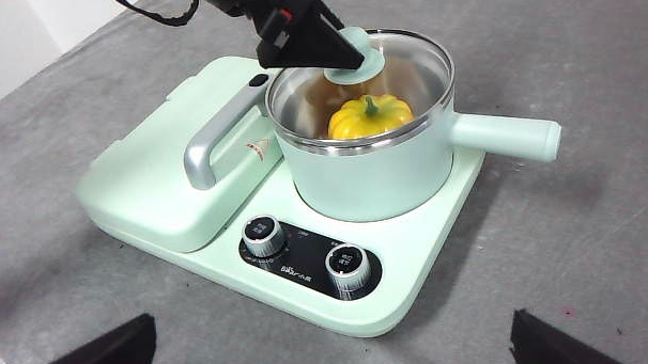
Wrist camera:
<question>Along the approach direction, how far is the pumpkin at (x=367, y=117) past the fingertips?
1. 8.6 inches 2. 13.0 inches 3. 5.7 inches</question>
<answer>2. 13.0 inches</answer>
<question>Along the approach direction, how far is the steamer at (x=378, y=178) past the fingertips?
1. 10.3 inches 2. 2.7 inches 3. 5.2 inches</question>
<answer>1. 10.3 inches</answer>
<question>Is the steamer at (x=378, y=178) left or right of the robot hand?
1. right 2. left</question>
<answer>1. right</answer>
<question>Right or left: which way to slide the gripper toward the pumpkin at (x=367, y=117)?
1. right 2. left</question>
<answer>1. right</answer>
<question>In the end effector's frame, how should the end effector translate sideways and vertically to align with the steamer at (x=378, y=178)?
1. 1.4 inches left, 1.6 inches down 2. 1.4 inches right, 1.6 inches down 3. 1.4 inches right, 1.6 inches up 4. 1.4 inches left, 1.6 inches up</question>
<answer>2. 1.4 inches right, 1.6 inches down</answer>
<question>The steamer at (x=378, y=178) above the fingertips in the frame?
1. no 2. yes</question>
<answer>2. yes</answer>
